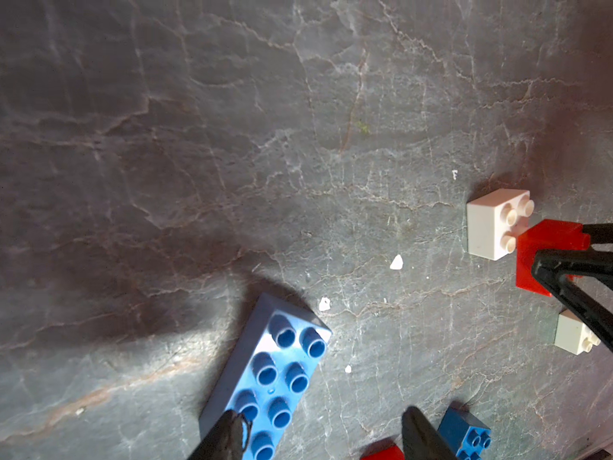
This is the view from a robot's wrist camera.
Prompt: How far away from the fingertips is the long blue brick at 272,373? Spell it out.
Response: Three centimetres

